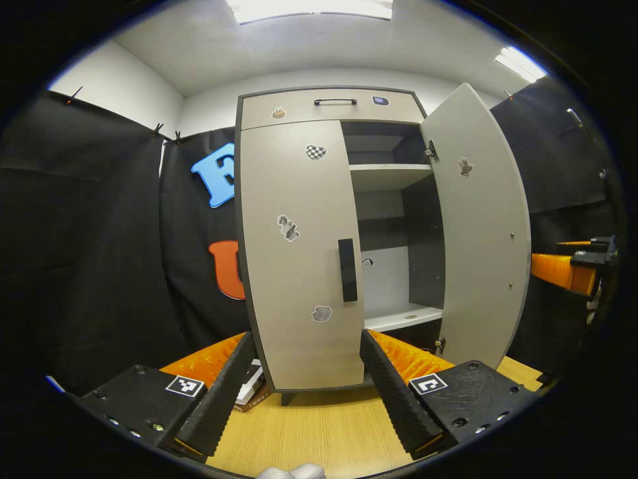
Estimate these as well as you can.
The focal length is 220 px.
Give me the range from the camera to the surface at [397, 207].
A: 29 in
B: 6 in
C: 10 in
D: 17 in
A
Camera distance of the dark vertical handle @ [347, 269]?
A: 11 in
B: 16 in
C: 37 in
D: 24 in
B
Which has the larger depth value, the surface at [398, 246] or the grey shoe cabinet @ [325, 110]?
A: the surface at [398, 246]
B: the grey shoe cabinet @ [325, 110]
A
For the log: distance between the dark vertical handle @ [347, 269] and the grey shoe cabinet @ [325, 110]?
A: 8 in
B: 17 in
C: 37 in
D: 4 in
B
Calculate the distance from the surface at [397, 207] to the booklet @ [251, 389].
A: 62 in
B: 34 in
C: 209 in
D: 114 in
B
